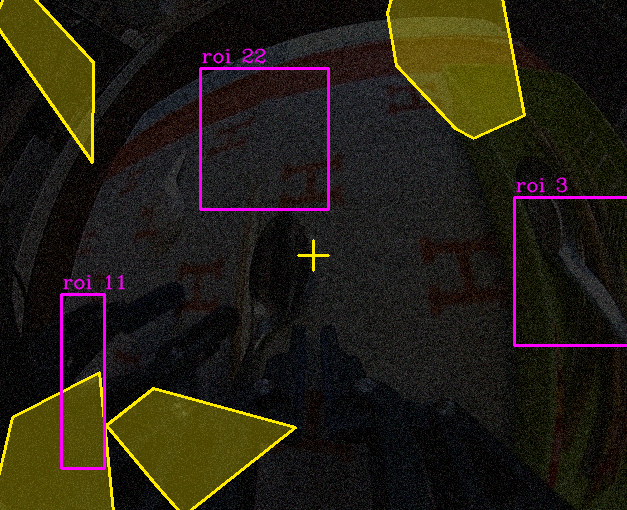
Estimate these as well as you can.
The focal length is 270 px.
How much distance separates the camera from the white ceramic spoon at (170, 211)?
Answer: 0.207 meters
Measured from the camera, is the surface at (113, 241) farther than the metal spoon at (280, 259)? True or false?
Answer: True
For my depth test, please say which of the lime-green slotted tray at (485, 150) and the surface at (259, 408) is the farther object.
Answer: The lime-green slotted tray at (485, 150)
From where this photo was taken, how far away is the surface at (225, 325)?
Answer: 0.140 meters
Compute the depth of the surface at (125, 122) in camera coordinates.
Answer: 0.497 meters
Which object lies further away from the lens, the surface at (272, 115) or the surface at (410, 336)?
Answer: The surface at (272, 115)
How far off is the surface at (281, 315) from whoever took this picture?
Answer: 0.141 meters
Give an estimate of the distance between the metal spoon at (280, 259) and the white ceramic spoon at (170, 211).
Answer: 0.132 meters
